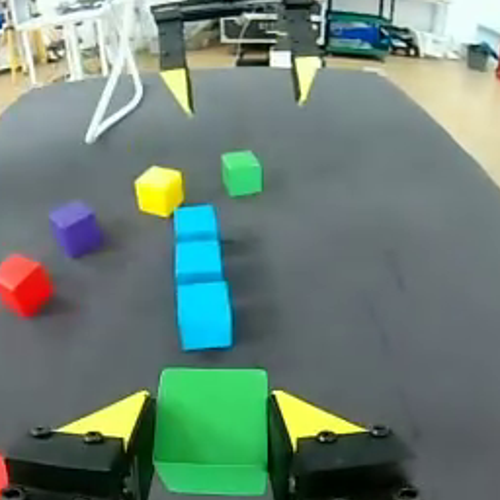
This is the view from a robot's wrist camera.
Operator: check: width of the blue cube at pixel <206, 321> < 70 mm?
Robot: Yes.
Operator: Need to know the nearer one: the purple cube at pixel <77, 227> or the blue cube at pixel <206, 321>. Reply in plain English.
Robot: The blue cube is closest.
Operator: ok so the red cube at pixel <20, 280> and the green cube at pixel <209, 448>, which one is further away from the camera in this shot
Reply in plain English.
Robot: The red cube is the more distant one.
